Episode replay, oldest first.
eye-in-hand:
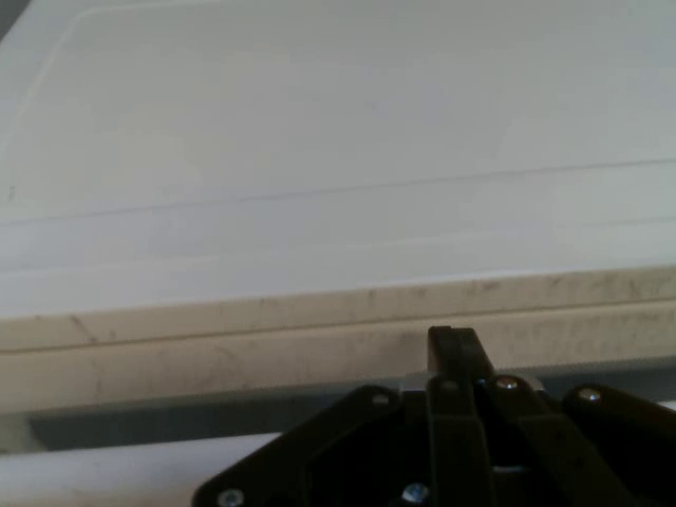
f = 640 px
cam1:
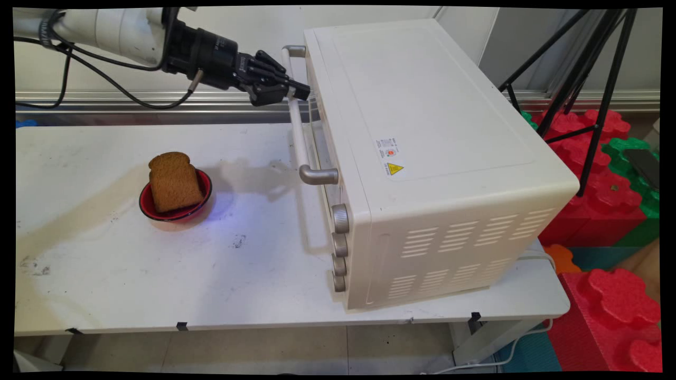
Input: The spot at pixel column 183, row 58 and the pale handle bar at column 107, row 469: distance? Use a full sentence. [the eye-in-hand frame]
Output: The pale handle bar at column 107, row 469 lies at a distance from the spot at pixel column 183, row 58 of about 22.0 centimetres.
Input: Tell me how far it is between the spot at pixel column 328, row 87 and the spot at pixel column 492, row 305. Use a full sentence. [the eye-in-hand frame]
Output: The distance from the spot at pixel column 328, row 87 to the spot at pixel column 492, row 305 is 14.4 centimetres.
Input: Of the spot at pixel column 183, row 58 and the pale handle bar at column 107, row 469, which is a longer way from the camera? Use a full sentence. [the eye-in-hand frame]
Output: Looking at the spot at pixel column 183, row 58 and the pale handle bar at column 107, row 469, the one further back is the spot at pixel column 183, row 58.
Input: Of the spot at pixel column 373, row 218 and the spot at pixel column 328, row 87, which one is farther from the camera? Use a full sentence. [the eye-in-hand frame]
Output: As for the spot at pixel column 328, row 87 and the spot at pixel column 373, row 218, the farther away is the spot at pixel column 328, row 87.
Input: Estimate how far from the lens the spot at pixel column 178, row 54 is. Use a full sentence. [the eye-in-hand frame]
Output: Judging by eye, the spot at pixel column 178, row 54 is 33.7 centimetres from the camera.
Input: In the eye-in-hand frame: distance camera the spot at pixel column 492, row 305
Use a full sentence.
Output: Looking through the camera, the spot at pixel column 492, row 305 is about 21.2 centimetres away.
